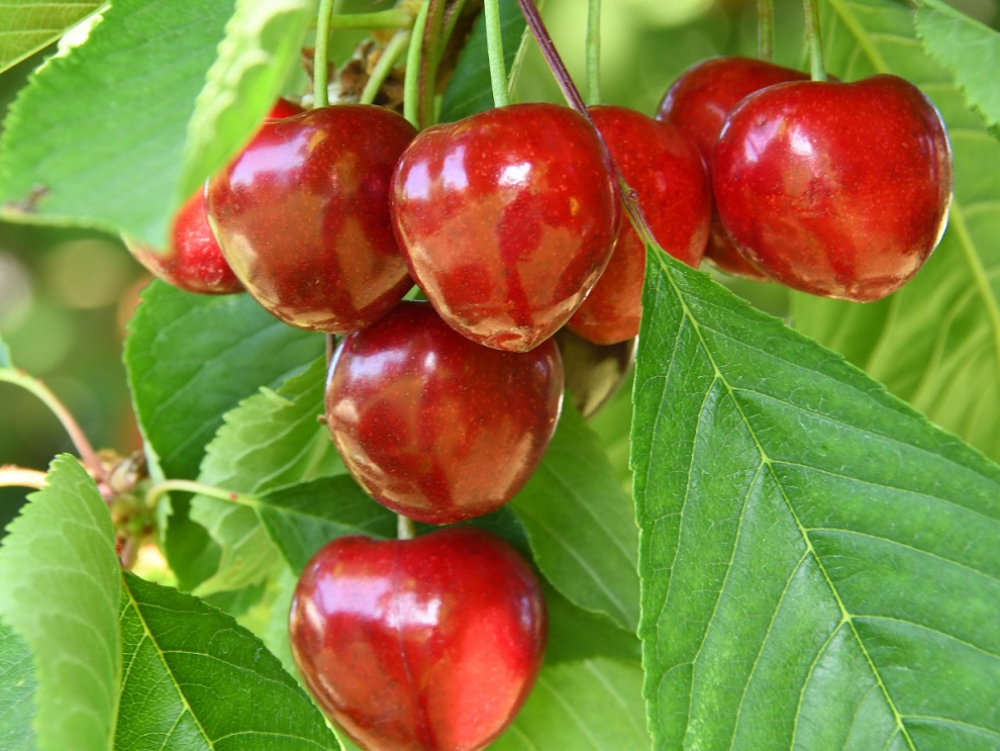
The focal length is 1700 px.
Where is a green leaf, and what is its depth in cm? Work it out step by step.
Position in the image: (261, 468)
Edges: (206, 594), (321, 358)
Size in the image = √((321 - 206)² + (594 - 358)²) = 263 px
Physical size ≈ 3.4 cm
Distance from the camera = focal length × physical size / size in the image = 1700 × 3.4 / 263 = 22.0 cm
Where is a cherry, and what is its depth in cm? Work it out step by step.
Position in the image: (508, 220)
Edges: (490, 345), (523, 104)
Size in the image = √((523 - 490)² + (345 - 104)²) = 243 px
Physical size ≈ 2.3 cm
Distance from the camera = focal length × physical size / size in the image = 1700 × 2.3 / 243 = 16.1 cm
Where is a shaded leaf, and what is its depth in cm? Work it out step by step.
Position in the image: (583, 523)
Edges: (563, 405), (617, 624)
Size in the image = √((617 - 563)² + (624 - 405)²) = 226 px
Physical size ≈ 2.7 cm
Distance from the camera = focal length × physical size / size in the image = 1700 × 2.7 / 226 = 20.3 cm
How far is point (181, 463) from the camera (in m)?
0.227
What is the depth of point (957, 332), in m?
0.243
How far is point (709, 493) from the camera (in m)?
0.170
